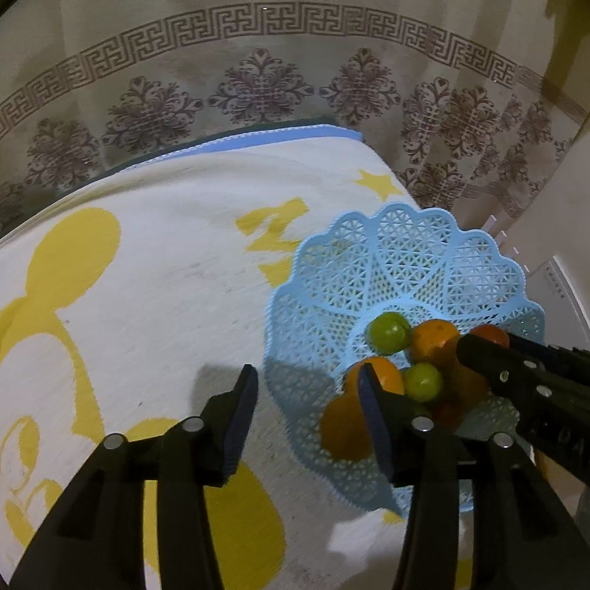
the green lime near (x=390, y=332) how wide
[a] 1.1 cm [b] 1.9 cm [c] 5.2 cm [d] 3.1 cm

[d] 3.1 cm

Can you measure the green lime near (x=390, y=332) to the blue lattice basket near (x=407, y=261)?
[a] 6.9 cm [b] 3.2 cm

[a] 6.9 cm

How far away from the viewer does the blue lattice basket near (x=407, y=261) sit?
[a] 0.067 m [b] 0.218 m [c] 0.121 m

[b] 0.218 m

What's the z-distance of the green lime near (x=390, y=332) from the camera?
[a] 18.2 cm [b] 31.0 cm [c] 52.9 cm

[a] 18.2 cm

